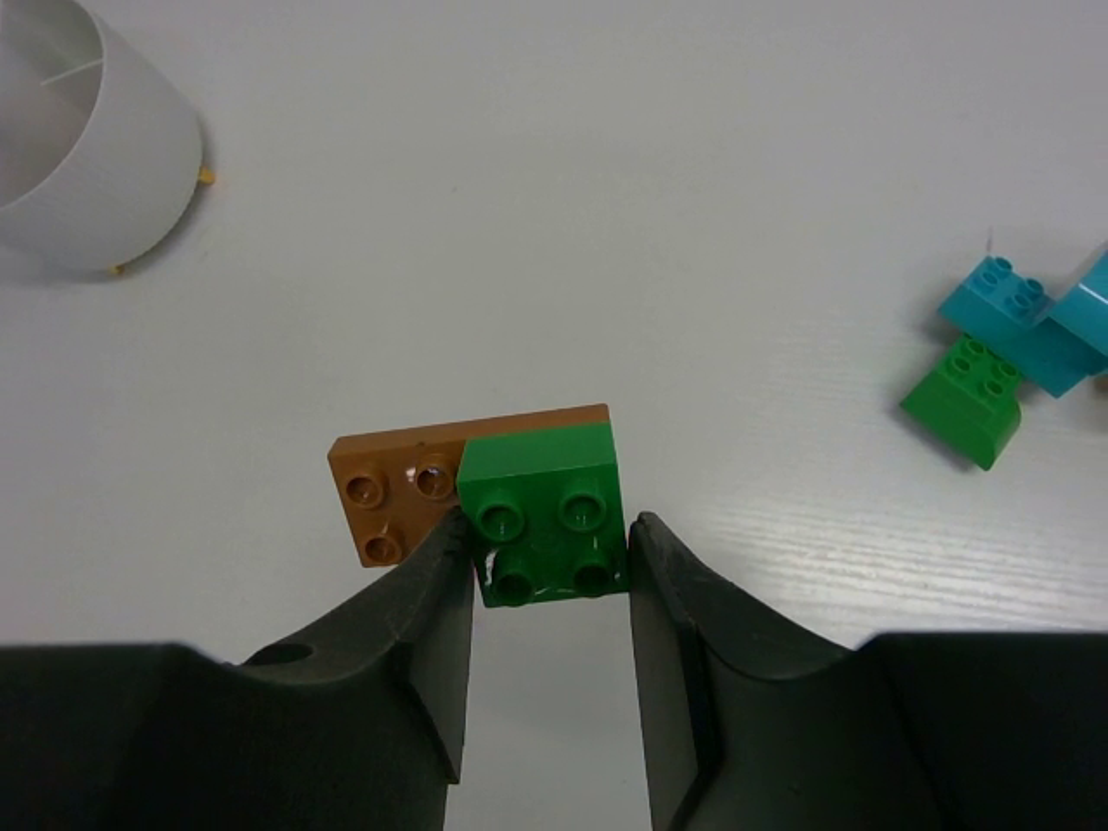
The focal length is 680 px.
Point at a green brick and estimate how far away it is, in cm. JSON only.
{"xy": [541, 489], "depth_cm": 13.1}
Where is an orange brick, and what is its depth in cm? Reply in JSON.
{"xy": [393, 475], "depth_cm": 14.7}
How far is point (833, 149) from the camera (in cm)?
36.1
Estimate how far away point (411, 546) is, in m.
0.153
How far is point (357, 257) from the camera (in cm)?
41.4
